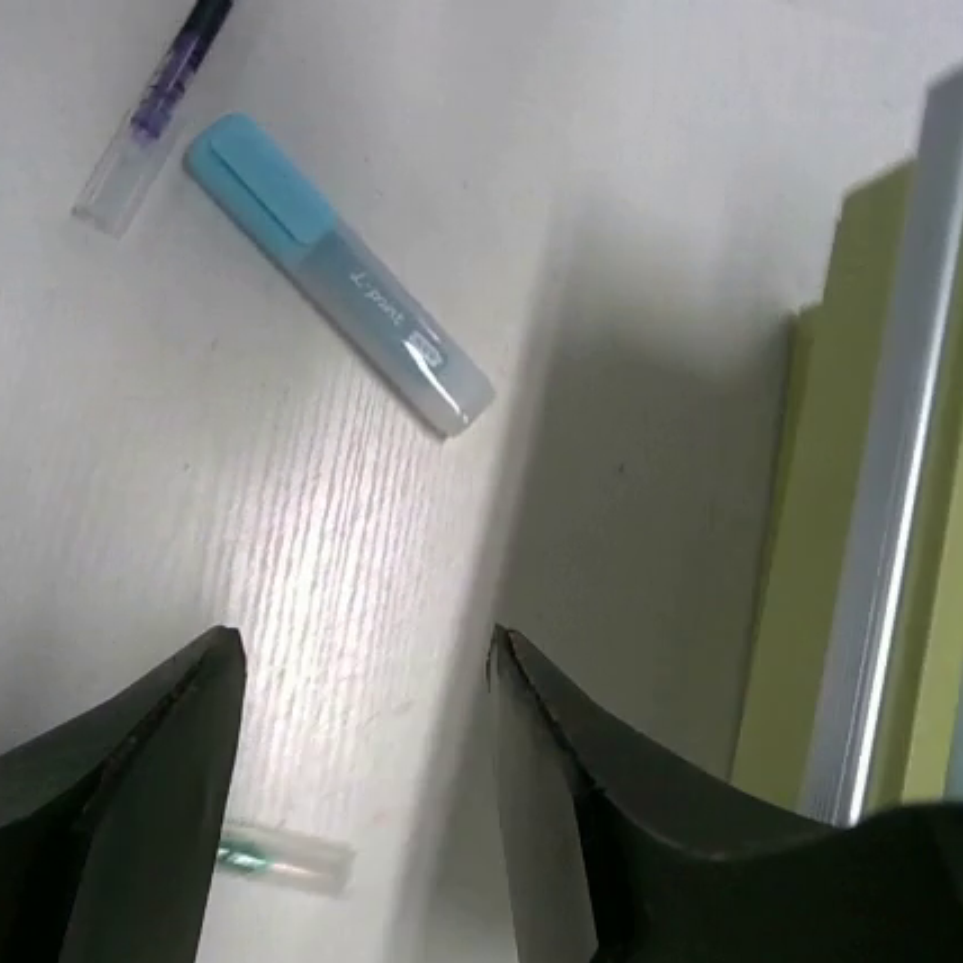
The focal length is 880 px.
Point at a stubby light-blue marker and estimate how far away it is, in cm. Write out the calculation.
Pixel: (244, 169)
Edges: (207, 131), (474, 417)
Size in the image = sqrt((474 - 207)^2 + (417 - 131)^2) = 391 px
Physical size: about 11.7 cm
Depth = focal length * physical size / size in the image = 880 * 11.7 / 391 = 26.3 cm
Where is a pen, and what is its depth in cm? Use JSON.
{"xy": [133, 158], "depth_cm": 26.1}
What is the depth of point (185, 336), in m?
0.263
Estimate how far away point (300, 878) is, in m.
0.265
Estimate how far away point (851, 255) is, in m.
0.229
